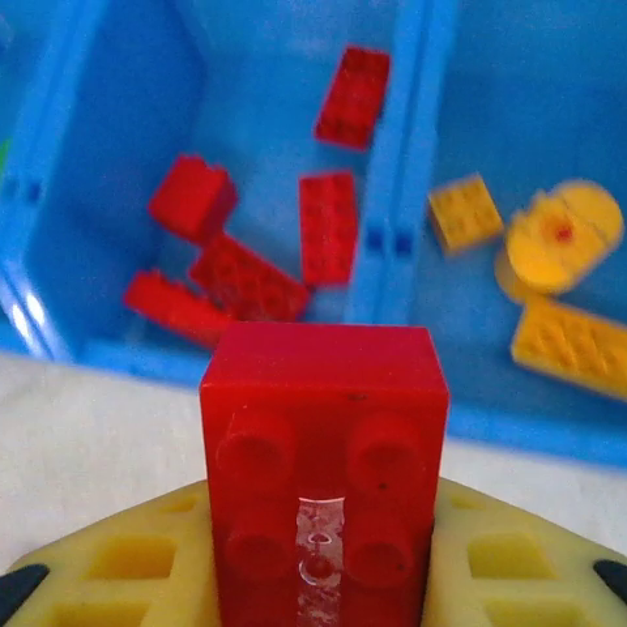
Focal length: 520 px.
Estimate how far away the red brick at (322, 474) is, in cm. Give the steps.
Physical size: about 3.0 cm
Edge pixels: (208, 474), (438, 474)
Size in the image = 438 - 208 = 230 px
Distance = focal length * physical size / size in the image = 520 * 3.0 / 230 = 6.8 cm
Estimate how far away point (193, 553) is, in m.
0.067
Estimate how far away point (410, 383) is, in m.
0.063
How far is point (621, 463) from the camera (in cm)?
21.6
